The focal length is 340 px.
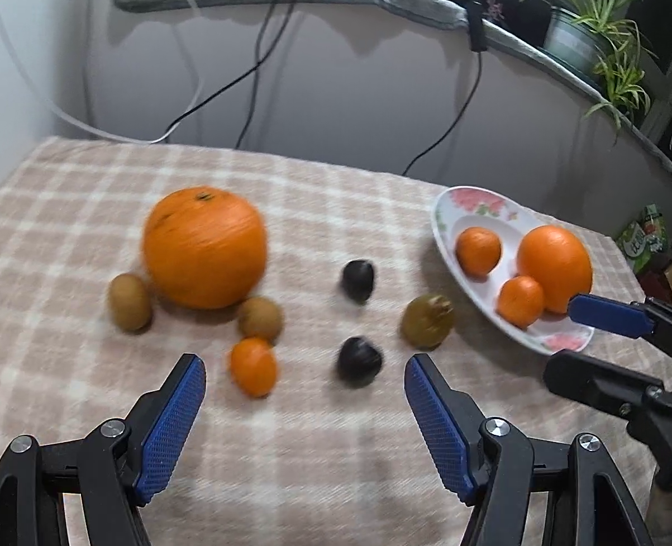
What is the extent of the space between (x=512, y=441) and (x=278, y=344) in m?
0.14

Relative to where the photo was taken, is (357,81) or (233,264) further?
(357,81)

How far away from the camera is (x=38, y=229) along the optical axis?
0.18m

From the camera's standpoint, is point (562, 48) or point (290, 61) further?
point (562, 48)

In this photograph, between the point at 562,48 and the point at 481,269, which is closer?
the point at 481,269

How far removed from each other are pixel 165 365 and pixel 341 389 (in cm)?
9.5

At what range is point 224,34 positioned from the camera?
1.063ft

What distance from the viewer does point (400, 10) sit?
1.038 ft

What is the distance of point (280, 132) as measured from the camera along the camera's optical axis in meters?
0.45

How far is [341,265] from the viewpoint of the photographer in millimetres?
240

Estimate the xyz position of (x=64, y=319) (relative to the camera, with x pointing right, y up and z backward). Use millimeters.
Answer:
(-154, -28, -150)

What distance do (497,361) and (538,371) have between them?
0.04 meters

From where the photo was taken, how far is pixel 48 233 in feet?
0.59

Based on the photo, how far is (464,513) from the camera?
0.14 metres

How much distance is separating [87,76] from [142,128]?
117mm

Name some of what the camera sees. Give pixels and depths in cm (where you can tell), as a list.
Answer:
- greenish fruit (427, 321): 20.0 cm
- checked cloth (312, 484): 14.1 cm
- small mandarin (253, 365): 15.7 cm
- brown fruit (260, 319): 17.4 cm
- dark fruit (360, 361): 17.6 cm
- green carton (643, 238)

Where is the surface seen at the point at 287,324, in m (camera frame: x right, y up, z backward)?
(-0.028, -0.030, -0.198)

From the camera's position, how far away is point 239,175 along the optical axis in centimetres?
27.0
